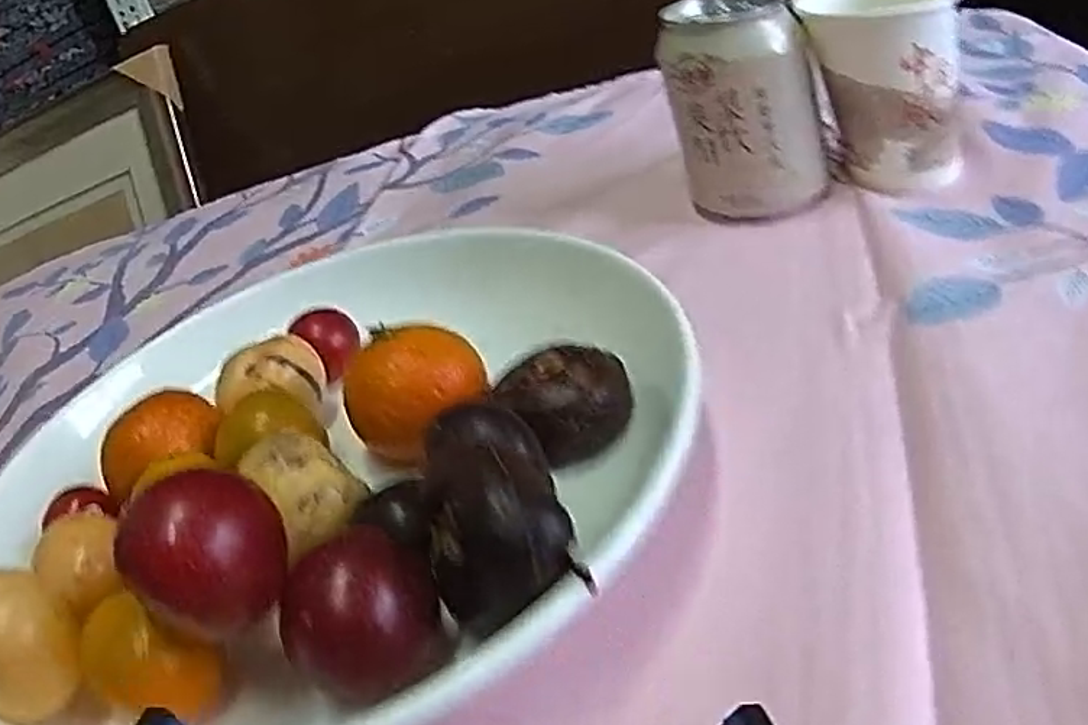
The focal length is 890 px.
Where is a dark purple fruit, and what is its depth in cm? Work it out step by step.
Pixel: (569, 395)
Edges: (533, 354), (612, 443)
Span in the image = sqrt((612 - 533)^2 + (443 - 354)^2) = 119 px
Actual span ≈ 3.5 cm
Depth = focal length * actual span / span in the image = 890 * 3.5 / 119 = 26.2 cm
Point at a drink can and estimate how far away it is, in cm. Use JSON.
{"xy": [729, 55], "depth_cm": 31.0}
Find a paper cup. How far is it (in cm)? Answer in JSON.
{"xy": [883, 35], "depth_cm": 28.6}
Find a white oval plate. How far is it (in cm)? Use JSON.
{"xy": [521, 290], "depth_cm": 32.4}
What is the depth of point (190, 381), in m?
0.359
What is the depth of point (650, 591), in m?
0.221
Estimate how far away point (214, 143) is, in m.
1.150
